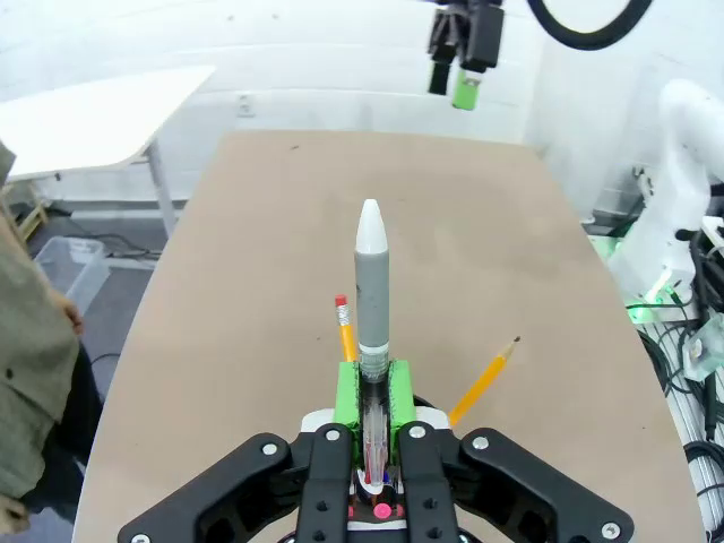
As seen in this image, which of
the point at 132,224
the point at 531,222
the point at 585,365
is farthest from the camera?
the point at 132,224

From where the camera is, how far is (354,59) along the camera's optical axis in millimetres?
1475

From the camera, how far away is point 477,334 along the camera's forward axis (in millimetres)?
415

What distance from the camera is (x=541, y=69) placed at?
1.416 metres

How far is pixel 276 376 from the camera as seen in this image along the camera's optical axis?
0.367 metres

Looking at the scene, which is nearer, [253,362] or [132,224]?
[253,362]

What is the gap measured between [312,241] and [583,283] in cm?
35.3

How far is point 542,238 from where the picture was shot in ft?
1.763

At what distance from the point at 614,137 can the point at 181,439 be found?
2.048m

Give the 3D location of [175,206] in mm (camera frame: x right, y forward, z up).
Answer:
(-917, 1867, 349)

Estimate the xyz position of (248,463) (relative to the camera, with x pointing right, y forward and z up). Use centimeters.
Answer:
(-2.7, 8.9, -4.5)

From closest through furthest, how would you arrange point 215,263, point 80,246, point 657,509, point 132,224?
point 657,509 < point 215,263 < point 80,246 < point 132,224

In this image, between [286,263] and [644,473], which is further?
[286,263]

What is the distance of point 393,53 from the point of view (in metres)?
1.454

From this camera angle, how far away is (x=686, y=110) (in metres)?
0.465

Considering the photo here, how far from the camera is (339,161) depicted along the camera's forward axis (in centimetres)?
64.0

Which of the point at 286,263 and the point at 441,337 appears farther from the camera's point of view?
the point at 286,263

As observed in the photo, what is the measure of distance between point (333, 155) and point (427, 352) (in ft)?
1.276

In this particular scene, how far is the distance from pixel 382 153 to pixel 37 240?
1966 mm

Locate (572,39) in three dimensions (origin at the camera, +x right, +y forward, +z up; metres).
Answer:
(0.207, 0.315, 0.233)

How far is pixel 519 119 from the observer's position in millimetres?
1604

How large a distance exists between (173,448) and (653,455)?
45.9 cm

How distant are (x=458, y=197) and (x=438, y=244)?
12.2 cm
